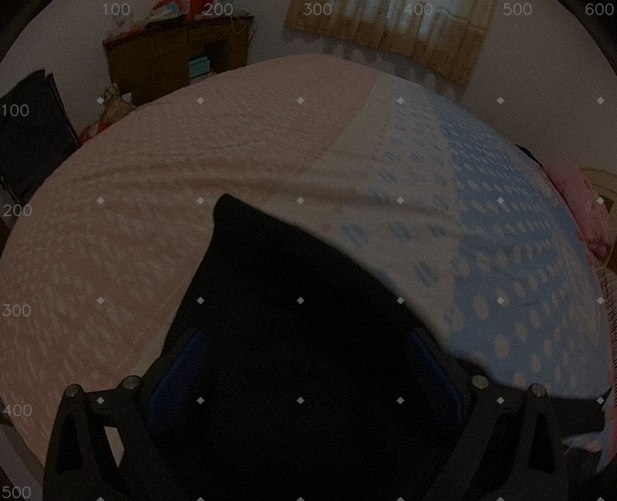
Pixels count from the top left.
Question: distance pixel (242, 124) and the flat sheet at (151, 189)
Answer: 18.1cm.

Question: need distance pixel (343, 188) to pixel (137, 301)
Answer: 24.4cm.

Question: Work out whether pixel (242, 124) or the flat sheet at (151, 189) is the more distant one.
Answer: Pixel (242, 124).

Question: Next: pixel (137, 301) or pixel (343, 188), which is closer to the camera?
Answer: Pixel (137, 301).

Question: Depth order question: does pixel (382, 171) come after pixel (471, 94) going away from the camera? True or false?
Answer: False.

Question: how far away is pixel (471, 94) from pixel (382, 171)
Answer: 200.4cm.

